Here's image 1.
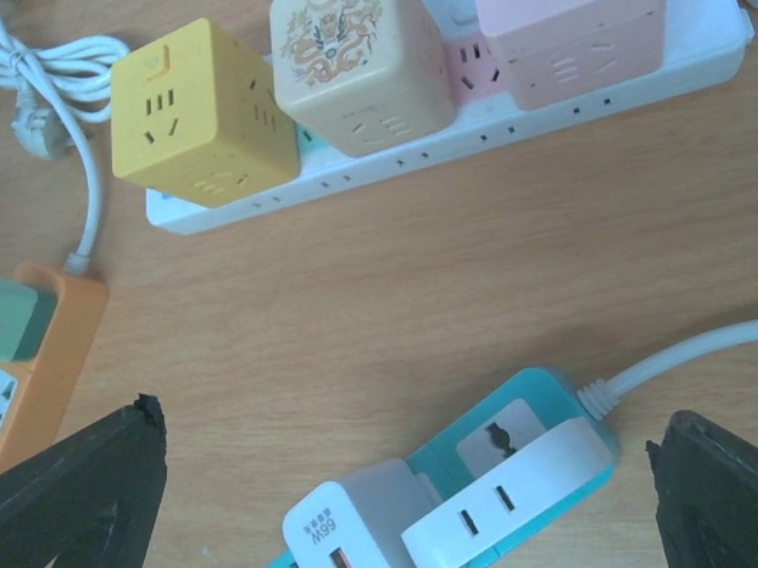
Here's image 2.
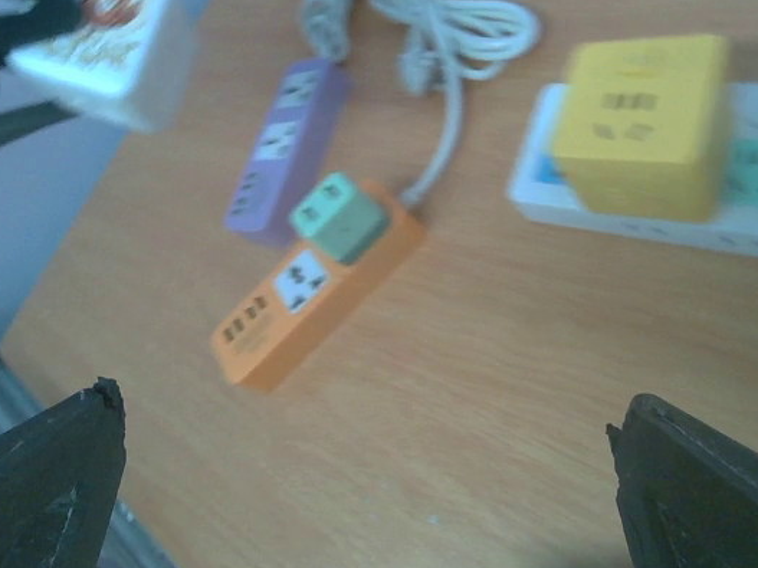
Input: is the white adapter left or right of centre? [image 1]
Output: Right
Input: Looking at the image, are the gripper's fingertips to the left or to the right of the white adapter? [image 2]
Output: Left
